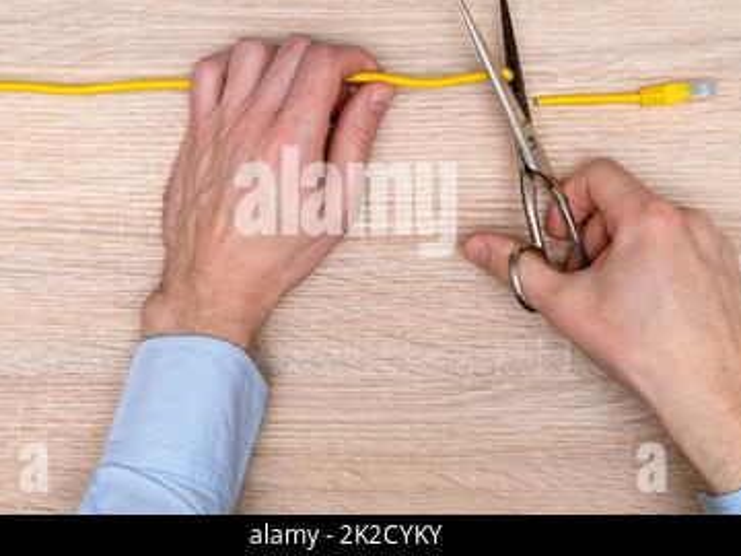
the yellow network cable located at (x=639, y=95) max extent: 0.10 m
